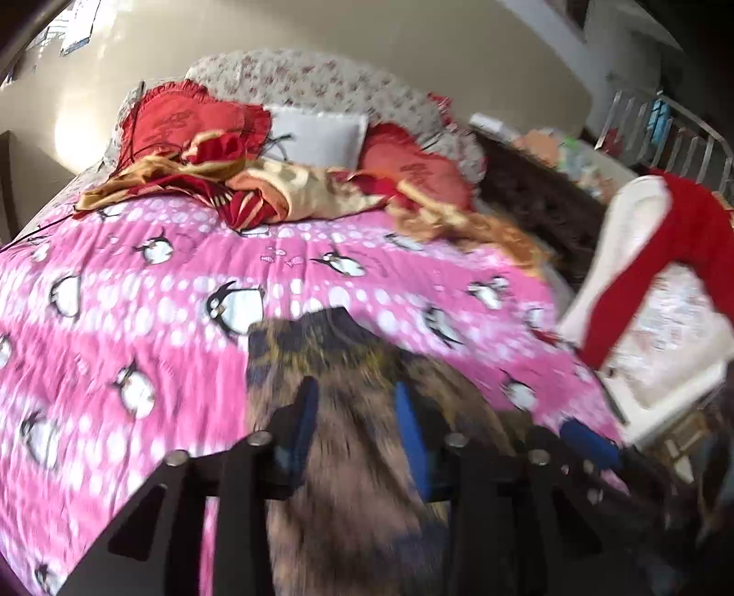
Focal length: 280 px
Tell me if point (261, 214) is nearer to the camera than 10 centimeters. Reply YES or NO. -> NO
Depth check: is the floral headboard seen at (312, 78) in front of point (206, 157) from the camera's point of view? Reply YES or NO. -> NO
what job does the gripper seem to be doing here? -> handling or folding a piece of clothing
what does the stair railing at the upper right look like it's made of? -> it looks like it's made of shiny metal.
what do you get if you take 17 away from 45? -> 45 minus 17 is 28.
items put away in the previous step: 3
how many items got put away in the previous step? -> 3 items were put away in the previous step.
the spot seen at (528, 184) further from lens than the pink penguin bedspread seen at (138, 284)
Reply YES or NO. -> YES
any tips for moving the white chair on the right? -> take the red cloth off first
